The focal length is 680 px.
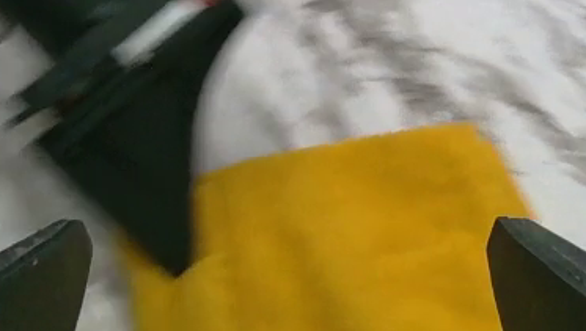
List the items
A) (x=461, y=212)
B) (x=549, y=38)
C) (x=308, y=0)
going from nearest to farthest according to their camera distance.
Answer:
(x=461, y=212)
(x=308, y=0)
(x=549, y=38)

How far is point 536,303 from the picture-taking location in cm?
11.8

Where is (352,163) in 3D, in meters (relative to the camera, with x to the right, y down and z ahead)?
(0.031, -0.001, 0.348)

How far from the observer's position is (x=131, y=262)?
296mm

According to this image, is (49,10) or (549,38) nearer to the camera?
(49,10)

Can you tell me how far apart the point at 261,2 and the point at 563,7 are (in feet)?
0.798

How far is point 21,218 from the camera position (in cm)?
30.8

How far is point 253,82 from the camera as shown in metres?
0.386

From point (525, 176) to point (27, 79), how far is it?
284mm

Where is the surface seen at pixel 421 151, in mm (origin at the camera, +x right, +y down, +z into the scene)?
(69, -8, 362)

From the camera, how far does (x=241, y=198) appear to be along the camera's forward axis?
12.70 inches

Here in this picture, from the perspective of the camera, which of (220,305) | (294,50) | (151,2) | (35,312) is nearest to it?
(35,312)

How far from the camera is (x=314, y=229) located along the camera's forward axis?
12.73 inches

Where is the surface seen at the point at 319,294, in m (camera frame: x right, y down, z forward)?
(0.012, 0.058, 0.307)

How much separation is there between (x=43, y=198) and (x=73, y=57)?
0.100 meters

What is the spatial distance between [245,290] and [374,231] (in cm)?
7.2

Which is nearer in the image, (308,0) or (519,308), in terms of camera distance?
(519,308)

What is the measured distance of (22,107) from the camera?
23.4cm

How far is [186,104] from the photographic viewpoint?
27.2cm

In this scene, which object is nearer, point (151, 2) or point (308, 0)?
point (151, 2)

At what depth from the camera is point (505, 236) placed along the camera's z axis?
13.9cm

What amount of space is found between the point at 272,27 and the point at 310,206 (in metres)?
0.135

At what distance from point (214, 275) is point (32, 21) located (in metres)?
0.126
